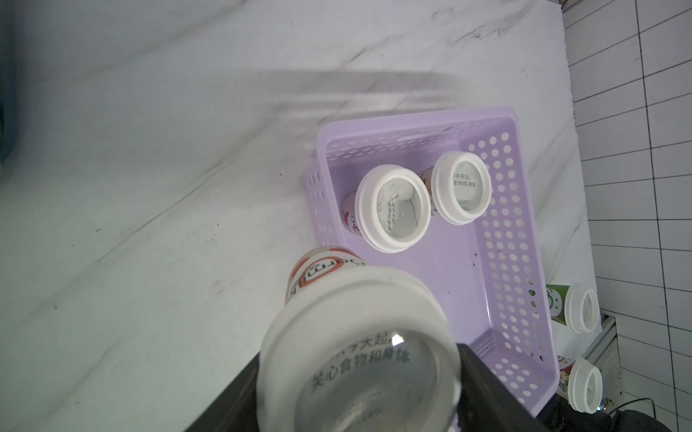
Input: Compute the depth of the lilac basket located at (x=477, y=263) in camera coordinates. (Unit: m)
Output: Seen from the camera, the lilac basket located at (x=477, y=263) lies at a depth of 0.362m.
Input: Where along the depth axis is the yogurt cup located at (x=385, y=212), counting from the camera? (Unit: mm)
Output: The range from the camera to the yogurt cup located at (x=385, y=212) is 206mm.
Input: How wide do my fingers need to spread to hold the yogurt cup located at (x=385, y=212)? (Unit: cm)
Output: Side to side, the width of the yogurt cup located at (x=385, y=212) is about 6.9cm.
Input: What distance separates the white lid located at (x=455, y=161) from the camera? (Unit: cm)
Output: The white lid located at (x=455, y=161) sits 22.7cm from the camera.
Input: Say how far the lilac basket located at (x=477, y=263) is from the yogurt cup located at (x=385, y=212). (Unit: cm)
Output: The distance from the lilac basket located at (x=477, y=263) to the yogurt cup located at (x=385, y=212) is 23.0cm.
